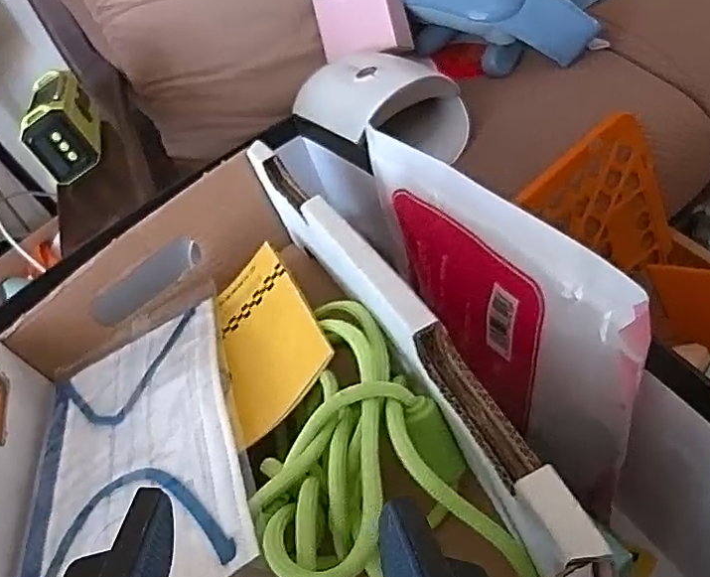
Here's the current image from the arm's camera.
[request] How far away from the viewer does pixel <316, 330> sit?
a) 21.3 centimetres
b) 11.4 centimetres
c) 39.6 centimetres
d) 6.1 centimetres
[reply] a
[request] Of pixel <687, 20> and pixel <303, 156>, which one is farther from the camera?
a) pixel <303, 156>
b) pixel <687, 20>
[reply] b
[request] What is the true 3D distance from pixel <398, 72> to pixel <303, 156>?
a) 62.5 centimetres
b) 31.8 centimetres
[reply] b
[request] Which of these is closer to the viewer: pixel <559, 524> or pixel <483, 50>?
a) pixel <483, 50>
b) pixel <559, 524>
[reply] b
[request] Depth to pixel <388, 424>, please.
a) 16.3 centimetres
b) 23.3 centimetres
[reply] a
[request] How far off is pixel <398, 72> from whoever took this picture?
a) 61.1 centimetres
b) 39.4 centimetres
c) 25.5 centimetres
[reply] a
